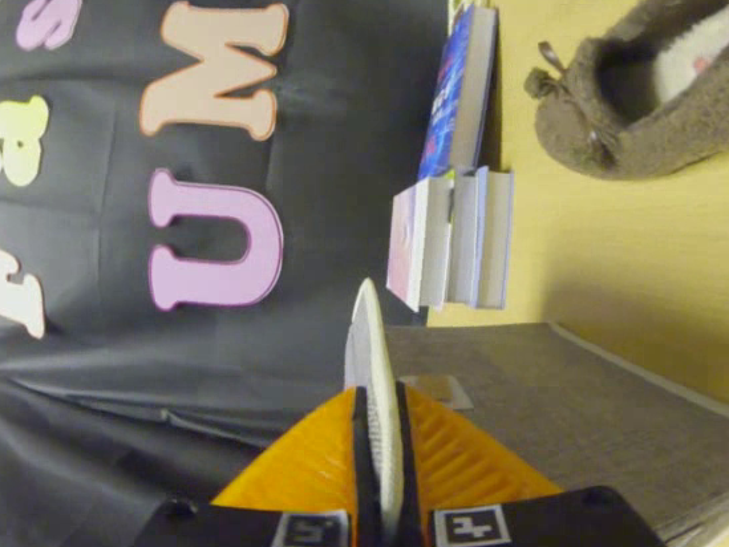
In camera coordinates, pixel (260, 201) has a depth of eighty-seven centimetres.
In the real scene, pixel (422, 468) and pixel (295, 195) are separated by eighty-two centimetres, point to point.
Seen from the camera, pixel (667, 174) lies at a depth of twenty-two centimetres.
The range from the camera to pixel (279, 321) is ninety-three centimetres.
